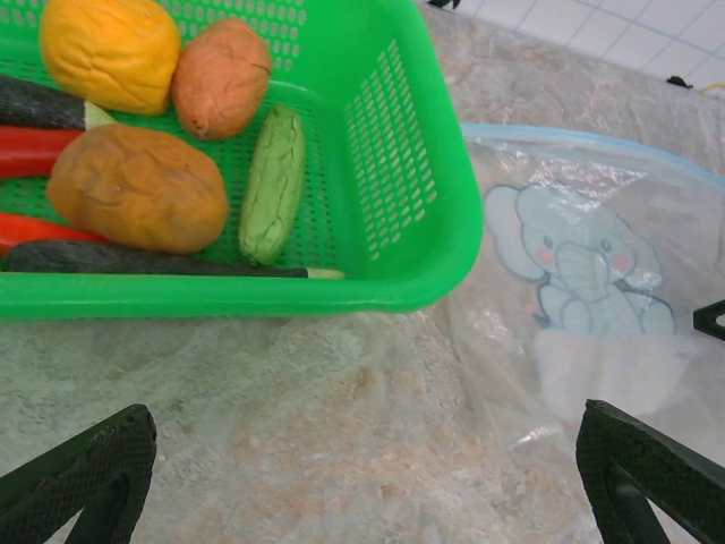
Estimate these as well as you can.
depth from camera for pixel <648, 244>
16.4 inches
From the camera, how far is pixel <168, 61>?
10.3 inches
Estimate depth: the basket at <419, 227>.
9.6 inches
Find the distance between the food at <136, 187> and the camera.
8.2 inches
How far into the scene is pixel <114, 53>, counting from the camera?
9.6 inches
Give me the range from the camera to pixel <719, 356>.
14.7 inches
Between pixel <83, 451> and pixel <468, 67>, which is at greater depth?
pixel <468, 67>
